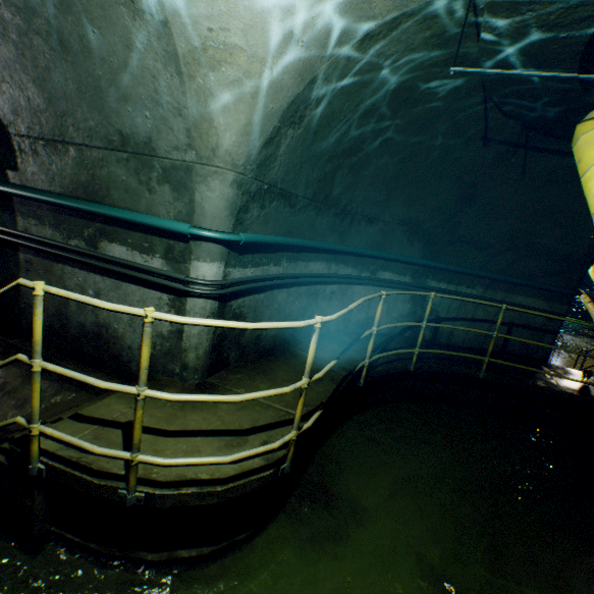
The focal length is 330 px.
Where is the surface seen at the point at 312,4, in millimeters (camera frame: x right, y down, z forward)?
(110, -2051, 2263)

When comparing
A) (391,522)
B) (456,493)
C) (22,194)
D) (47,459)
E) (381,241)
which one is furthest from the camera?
(381,241)

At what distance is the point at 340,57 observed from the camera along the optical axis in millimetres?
2816

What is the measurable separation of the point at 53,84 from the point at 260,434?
3.86 meters

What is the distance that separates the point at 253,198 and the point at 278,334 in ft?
7.63

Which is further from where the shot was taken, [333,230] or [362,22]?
[333,230]

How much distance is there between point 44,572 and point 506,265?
778 cm

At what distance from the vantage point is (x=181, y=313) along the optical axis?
345cm

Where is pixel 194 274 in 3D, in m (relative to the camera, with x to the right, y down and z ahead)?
(-1.03, -0.23, 3.32)

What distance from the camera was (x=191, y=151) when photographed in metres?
2.97

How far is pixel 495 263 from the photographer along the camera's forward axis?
653 centimetres

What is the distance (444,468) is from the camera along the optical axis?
4.50 m

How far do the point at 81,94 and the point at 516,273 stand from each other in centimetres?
748

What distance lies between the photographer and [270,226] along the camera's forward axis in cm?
405

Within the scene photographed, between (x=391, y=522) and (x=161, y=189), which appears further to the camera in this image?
(x=391, y=522)

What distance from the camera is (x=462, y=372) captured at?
568cm

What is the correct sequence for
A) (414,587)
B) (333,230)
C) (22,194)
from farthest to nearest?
(333,230) → (22,194) → (414,587)

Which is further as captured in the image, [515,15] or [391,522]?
[391,522]

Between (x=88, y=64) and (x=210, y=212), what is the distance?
63.6 inches

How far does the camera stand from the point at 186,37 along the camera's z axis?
2417 mm

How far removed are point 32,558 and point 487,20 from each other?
17.8 ft

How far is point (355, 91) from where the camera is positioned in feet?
11.1

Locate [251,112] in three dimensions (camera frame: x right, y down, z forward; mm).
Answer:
(-389, -1578, 2789)
